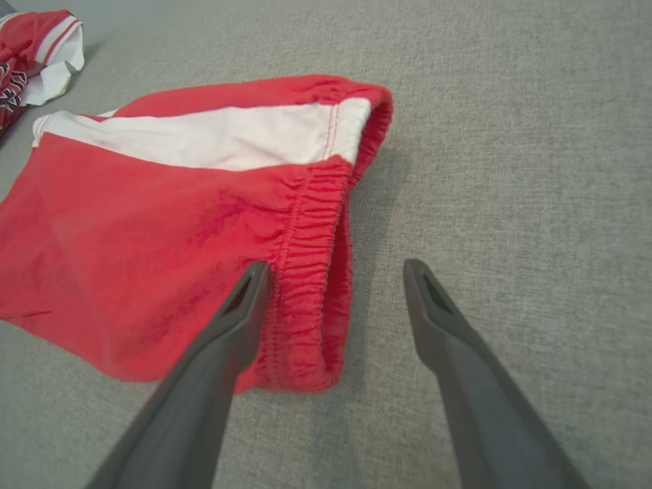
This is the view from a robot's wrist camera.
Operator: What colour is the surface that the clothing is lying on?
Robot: The surface is grey.
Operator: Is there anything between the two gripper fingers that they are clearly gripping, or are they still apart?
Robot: Still apart, nothing clearly gripped
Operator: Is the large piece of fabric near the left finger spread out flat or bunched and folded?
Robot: It is bunched and folded over itself.
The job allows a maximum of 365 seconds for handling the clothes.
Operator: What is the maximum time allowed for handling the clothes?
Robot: 365 seconds
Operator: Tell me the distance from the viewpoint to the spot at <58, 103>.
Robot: 33.2 centimetres
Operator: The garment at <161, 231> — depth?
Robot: 14.7 centimetres
